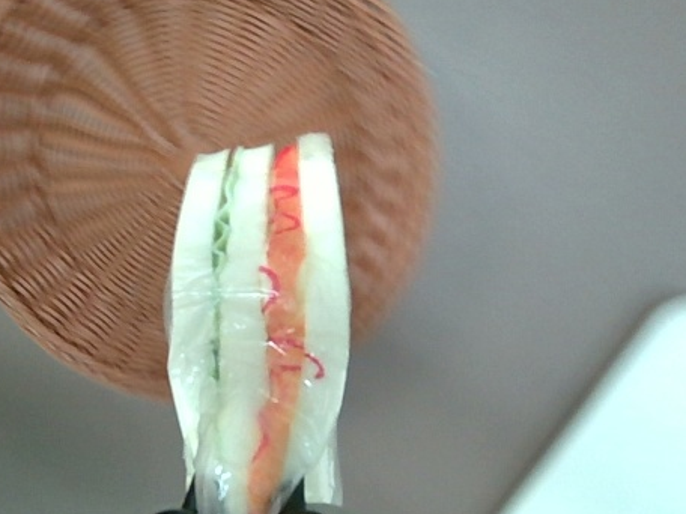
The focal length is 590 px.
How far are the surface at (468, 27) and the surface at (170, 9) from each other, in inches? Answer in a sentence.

The 3D distance between the surface at (468, 27) and the surface at (170, 9) comes to 7.4 in.

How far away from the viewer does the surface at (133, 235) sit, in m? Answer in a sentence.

From the lens, the surface at (133, 235) is about 0.385 m away.

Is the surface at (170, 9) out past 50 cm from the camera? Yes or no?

No.

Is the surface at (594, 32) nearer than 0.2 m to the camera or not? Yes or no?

No.

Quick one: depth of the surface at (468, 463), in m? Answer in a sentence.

In this image, the depth of the surface at (468, 463) is roughly 0.430 m.

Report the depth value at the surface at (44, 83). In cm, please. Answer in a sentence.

Measured from the camera, the surface at (44, 83) is 36.5 cm away.

